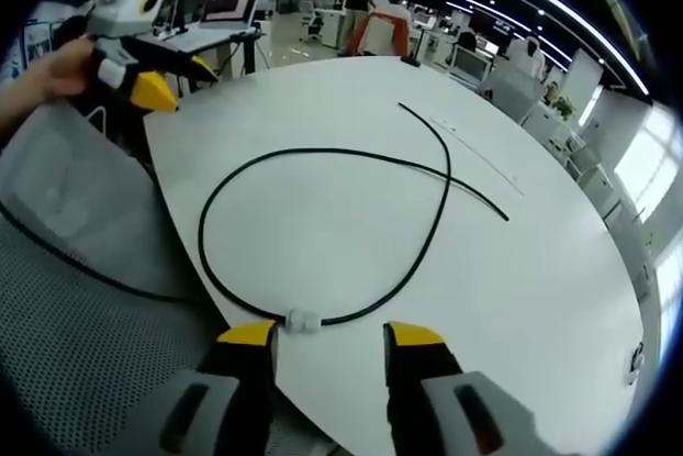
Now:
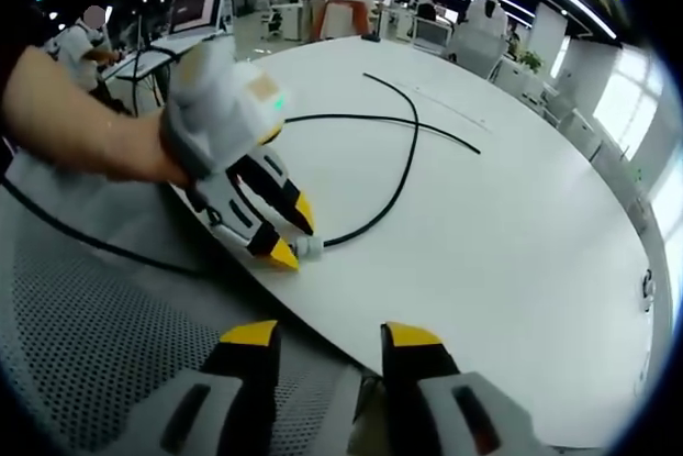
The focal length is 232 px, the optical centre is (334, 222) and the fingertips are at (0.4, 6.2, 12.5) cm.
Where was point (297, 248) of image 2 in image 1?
[290, 323]
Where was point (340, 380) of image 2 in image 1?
[311, 451]
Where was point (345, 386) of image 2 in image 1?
out of view
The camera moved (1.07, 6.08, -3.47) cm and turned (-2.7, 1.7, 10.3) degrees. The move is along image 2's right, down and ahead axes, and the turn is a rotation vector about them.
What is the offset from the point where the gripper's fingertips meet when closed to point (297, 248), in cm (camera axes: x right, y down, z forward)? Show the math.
Match in image 1: (290, 323)
Lens distortion: too large to triangulate
Depth ≈ 23.8 cm
Right of the camera = (x - centre x) · depth / focal length = (297 - 334) · 23.8 / 232 = -3.8 cm
Down from the camera = (y - centre y) · depth / focal length = (248 - 222) · 23.8 / 232 = 2.7 cm
Offset = (right, down, depth) - fingertips = (-3.8, 2.7, 23.8) - (0.4, 6.2, 12.5) = (-4.2, -3.5, 11.3) cm
Between the fingers? no
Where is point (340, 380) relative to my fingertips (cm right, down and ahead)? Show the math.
Match in image 1: (311, 451)
Lens distortion: too large to triangulate
Depth ≈ 16.2 cm
Right of the camera ≈ 0.5 cm
Down from the camera ≈ 13.2 cm
Offset = (right, down, depth) - fingertips = (0.5, 13.2, 16.2) - (0.4, 6.2, 12.5) = (0.1, 7.0, 3.7) cm
Between the fingers? no
